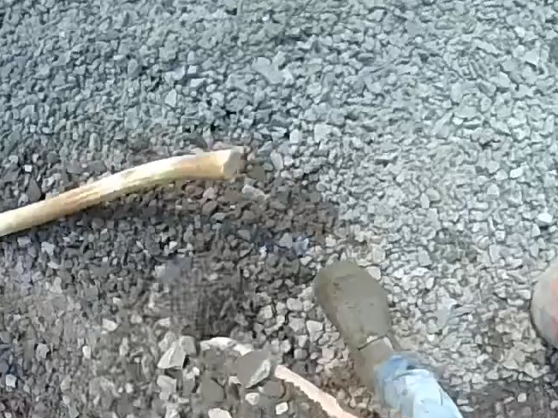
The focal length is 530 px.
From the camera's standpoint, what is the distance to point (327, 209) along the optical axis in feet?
3.31

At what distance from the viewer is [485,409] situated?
1158 millimetres

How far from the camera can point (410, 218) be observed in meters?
0.98

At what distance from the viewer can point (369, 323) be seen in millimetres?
938

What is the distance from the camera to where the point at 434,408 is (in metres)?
0.80

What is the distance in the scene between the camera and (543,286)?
104.2cm

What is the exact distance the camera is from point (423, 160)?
3.363 feet

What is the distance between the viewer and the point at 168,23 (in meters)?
0.87

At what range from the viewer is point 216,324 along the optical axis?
949 mm
